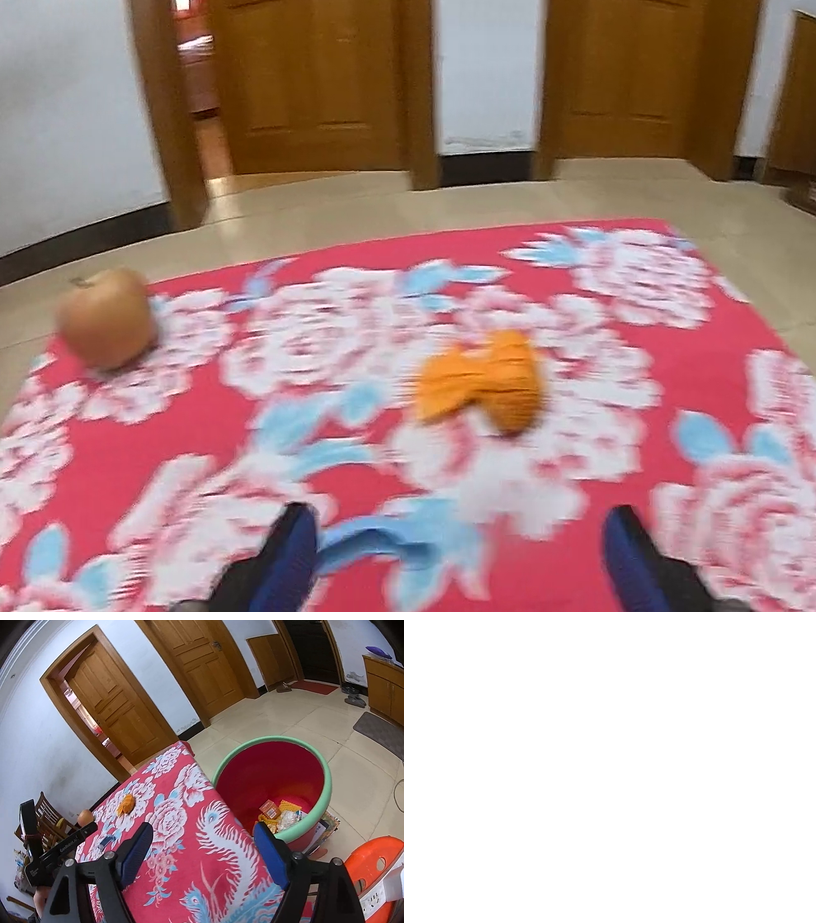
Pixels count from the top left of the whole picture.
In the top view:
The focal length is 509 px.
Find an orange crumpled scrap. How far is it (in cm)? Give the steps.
Position in the image: (482, 384)
Edge pixels: (420, 369), (545, 387)
Apparent size = √((545 − 420)² + (387 − 369)²) = 126 px
Physical size ≈ 6.6 cm
Distance = focal length × physical size / apparent size = 509 × 6.6 / 126 = 26.7 cm
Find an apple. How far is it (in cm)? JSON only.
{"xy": [109, 327], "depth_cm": 25.9}
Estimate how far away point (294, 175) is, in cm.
188.7
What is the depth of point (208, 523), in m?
0.21
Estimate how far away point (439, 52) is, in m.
1.39
